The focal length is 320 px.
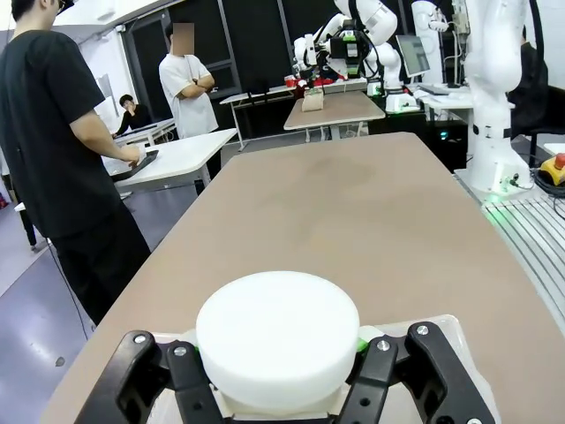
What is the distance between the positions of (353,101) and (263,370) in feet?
7.757

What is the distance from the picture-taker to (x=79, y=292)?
1035 mm

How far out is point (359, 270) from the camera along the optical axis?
40.7 cm

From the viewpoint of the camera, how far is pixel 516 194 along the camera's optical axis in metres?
0.694

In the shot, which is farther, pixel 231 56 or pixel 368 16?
pixel 231 56

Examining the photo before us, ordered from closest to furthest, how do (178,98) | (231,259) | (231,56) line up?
(231,259) → (178,98) → (231,56)

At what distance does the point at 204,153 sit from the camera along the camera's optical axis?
119.9 centimetres

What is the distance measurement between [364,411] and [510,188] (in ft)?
2.868

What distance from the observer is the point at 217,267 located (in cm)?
47.6

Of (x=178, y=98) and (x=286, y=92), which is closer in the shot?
(x=178, y=98)

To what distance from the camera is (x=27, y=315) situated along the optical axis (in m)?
1.875

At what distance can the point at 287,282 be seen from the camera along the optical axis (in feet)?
0.382

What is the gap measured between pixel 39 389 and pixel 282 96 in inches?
152.97

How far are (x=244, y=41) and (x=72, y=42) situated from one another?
3355mm

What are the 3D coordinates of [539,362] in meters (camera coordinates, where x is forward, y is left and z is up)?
(0.212, -0.249, -0.139)

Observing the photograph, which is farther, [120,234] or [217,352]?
[120,234]

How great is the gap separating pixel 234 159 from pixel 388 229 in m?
0.649

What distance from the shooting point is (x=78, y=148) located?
2.752 ft

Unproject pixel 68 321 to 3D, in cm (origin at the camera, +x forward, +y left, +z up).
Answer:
(179.1, 148.2, -71.4)

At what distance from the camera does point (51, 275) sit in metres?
2.399

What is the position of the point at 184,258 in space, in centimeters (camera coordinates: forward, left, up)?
(51.7, 16.4, -6.7)

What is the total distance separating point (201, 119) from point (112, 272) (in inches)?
64.83

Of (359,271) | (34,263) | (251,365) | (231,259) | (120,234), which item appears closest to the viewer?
(251,365)
